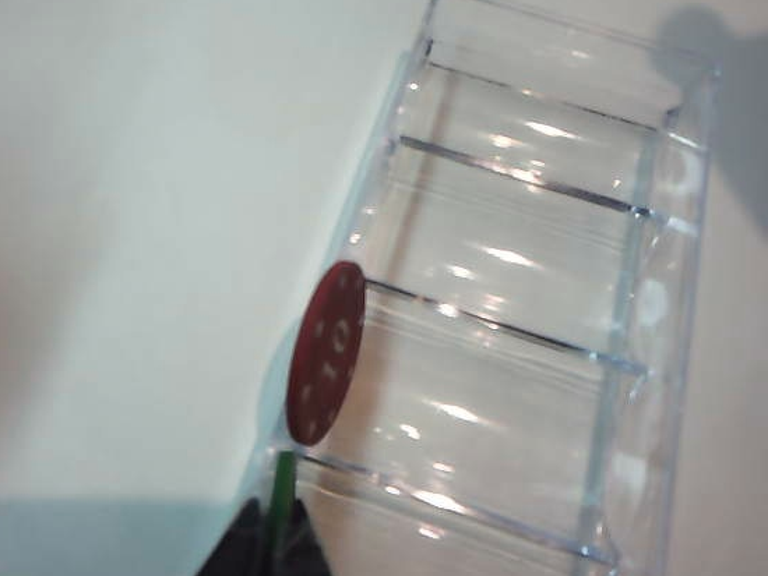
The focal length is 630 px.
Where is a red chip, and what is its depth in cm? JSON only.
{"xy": [326, 353], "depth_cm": 12.1}
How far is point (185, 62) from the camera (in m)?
0.183
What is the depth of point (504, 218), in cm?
16.8
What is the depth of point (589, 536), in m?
0.138
